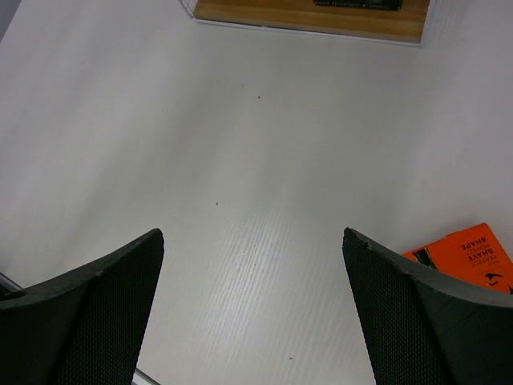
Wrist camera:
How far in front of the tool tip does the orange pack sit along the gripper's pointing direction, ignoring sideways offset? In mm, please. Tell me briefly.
Approximately 45 millimeters.
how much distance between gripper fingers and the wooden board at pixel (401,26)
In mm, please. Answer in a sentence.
It's 309 millimeters.
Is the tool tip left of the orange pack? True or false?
true
